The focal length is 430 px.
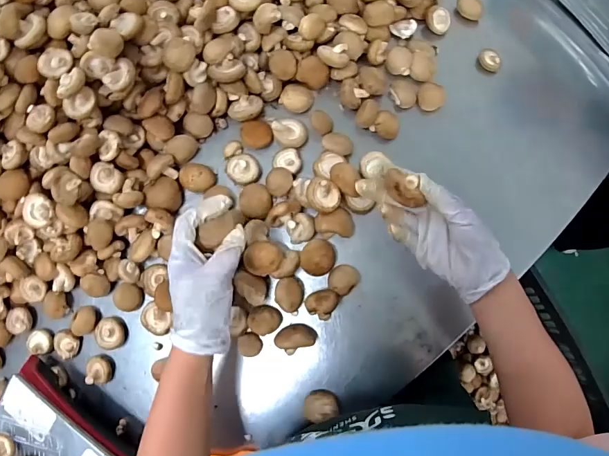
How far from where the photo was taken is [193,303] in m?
0.38

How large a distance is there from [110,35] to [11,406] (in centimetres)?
46.9

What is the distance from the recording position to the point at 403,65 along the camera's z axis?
0.54 m

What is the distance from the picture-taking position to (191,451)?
361 mm

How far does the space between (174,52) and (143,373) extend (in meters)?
0.42

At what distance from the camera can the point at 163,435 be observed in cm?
35.2

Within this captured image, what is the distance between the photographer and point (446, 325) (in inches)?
22.76

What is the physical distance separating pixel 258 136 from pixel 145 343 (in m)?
0.31

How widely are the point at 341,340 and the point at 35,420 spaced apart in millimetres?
394

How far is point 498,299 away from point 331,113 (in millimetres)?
313

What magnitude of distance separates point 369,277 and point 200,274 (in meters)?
0.23

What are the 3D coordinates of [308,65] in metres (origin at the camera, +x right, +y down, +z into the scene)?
(0.013, -0.210, 0.522)

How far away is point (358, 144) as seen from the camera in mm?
559

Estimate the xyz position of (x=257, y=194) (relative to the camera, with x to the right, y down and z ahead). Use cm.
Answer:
(-5.8, -4.2, 52.6)

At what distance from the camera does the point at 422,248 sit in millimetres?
426

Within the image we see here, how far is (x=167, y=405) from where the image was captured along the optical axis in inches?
14.26

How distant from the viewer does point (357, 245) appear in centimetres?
53.3

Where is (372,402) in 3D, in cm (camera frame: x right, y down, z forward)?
(9.6, 22.0, 51.7)
